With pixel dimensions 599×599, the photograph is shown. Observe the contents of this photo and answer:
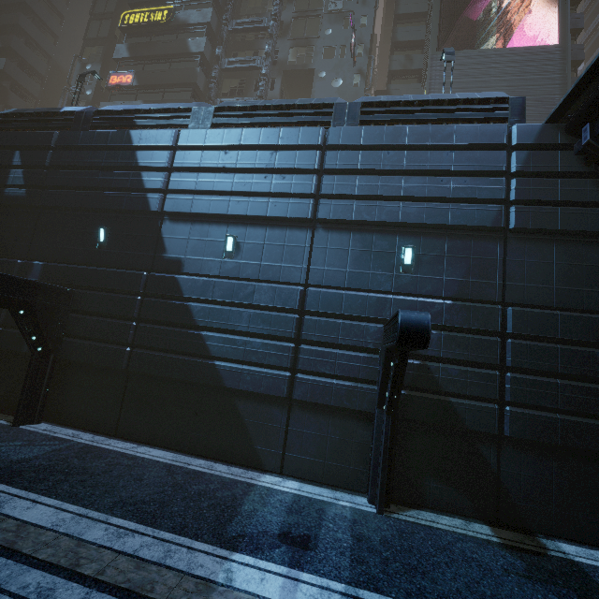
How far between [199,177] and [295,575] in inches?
470

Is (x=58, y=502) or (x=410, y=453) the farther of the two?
(x=410, y=453)

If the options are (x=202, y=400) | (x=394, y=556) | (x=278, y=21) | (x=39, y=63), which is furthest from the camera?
(x=39, y=63)

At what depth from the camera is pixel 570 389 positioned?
8047mm

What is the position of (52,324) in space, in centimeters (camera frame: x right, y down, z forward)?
(-891, 90, 1082)

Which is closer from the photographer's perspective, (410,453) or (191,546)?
(191,546)

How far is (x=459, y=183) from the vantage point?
9586 mm

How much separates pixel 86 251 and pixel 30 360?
447 cm

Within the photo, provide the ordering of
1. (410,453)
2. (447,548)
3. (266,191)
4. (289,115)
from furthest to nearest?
(289,115) > (266,191) > (410,453) > (447,548)

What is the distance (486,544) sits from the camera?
23.1ft

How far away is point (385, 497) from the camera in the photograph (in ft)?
26.7

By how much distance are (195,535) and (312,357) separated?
5147 mm

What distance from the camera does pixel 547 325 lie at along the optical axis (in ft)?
27.6

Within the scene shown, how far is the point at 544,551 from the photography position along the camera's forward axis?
23.2ft

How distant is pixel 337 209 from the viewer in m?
10.2

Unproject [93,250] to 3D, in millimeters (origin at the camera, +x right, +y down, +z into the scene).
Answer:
(-8280, -1971, 12016)

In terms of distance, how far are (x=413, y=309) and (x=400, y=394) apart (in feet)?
8.52

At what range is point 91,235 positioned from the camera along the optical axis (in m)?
12.2

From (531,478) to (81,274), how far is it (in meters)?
16.2

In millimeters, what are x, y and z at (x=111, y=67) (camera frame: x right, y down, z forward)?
(-19061, -23529, 30422)

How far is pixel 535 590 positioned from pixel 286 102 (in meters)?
15.8

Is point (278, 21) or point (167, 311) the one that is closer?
point (167, 311)

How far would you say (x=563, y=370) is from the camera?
8.16 meters
